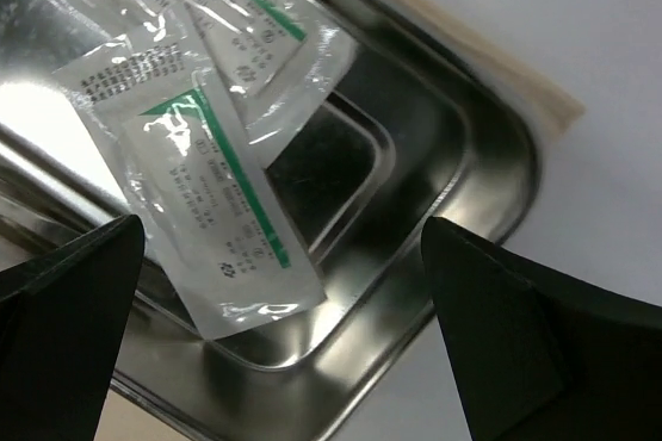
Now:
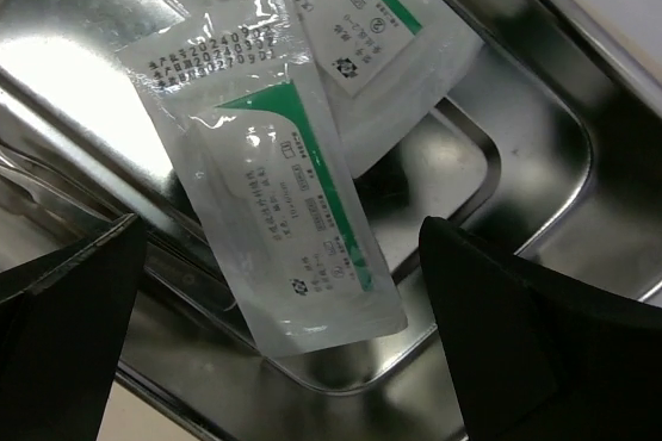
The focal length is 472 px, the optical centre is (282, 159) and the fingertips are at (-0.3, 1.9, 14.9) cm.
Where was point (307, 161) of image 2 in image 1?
[219, 155]
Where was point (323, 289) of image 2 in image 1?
[248, 269]
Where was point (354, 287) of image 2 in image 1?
[274, 266]
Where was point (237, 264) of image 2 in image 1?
[172, 253]
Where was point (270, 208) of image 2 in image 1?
[194, 200]
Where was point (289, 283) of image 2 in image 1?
[218, 267]
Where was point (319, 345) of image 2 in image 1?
[252, 323]
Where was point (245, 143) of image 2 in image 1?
[166, 144]
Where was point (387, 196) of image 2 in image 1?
[297, 182]
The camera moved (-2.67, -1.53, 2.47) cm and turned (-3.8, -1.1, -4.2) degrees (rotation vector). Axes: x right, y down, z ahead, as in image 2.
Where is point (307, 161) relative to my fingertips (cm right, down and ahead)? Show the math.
Same point in image 1: (219, 155)
Lens distortion: small
Without the rotation = (219, 155) rotated by (3.8, 1.1, 4.2) degrees = (230, 119)
Parallax in x = 230 - 307 = -77 px
Pixels from centre = 230 - 282 = -52 px
Depth = (focal length * move right - pixels from centre * move ahead) / parallax = (472 * (-2.67) - (-52) * 2.47) / (-77) = (-1260.24 - (-128.44)) / (-77) = -1131.8 / (-77) = 14.7 cm
Right of the camera = (x - centre x) * depth / focal length = (307 - 282) * 14.7 / 472 = 0.8 cm
Down from the camera = (y - centre y) * depth / focal length = (161 - 159) * 14.7 / 472 = 0.1 cm
Offset = (right, down, depth) - fingertips = (0.8, 0.1, 14.7) - (-0.3, 1.9, 14.9) = (1.1, -1.8, -0.2) cm
Is that point where the fingertips would close? maybe
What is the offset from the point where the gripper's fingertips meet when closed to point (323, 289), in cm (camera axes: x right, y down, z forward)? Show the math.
Same point in image 1: (248, 269)
Lens distortion: small
Without the rotation = (248, 269) rotated by (3.8, 1.1, 4.2) degrees = (251, 234)
Parallax in x = 251 - 323 = -72 px
Pixels from centre = 251 - 282 = -31 px
Depth = (focal length * move right - pixels from centre * move ahead) / parallax = (472 * (-2.67) - (-31) * 2.47) / (-72) = (-1260.24 - (-76.57)) / (-72) = -1183.67 / (-72) = 16.4 cm
Right of the camera = (x - centre x) * depth / focal length = (323 - 282) * 16.4 / 472 = 1.4 cm
Down from the camera = (y - centre y) * depth / focal length = (289 - 159) * 16.4 / 472 = 4.5 cm
Offset = (right, down, depth) - fingertips = (1.4, 4.5, 16.4) - (-0.3, 1.9, 14.9) = (1.7, 2.6, 1.5) cm
Is that point where the fingertips would close? no
